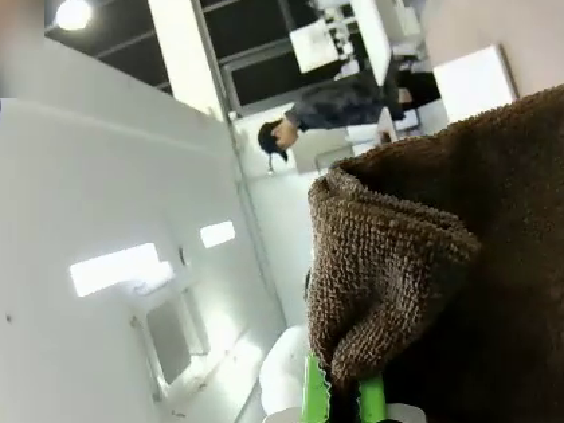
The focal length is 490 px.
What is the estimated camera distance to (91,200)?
2811mm

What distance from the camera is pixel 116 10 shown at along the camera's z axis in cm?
639.6

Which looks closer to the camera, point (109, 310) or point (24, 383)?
point (24, 383)

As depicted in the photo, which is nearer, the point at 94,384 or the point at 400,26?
the point at 400,26

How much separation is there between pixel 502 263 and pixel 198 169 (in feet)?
15.924

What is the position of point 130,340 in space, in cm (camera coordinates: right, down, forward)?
(-89.6, 76.6, 275.6)

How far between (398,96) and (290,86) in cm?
424.9

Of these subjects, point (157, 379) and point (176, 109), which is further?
point (176, 109)

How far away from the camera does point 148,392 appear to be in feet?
9.003

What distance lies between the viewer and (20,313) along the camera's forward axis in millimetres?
1935

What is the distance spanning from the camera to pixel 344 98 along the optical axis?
2.498 metres

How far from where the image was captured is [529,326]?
0.130m

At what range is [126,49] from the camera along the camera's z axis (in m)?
6.402

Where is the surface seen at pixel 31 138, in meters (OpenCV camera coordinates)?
(-1.330, -0.403, 2.370)

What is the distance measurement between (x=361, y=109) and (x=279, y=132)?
492 mm

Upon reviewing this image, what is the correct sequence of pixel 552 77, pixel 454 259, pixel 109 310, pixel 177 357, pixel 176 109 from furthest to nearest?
pixel 176 109 → pixel 177 357 → pixel 109 310 → pixel 552 77 → pixel 454 259

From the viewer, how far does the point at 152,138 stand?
13.089 ft

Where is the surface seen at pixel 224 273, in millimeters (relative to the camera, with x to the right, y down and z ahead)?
(-543, 590, 4640)

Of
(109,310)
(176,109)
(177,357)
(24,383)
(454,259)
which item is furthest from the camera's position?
(176,109)

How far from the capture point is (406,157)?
142 millimetres

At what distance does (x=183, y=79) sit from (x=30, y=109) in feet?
13.537

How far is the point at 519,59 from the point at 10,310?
2.076 meters

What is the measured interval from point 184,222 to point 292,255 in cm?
229.5
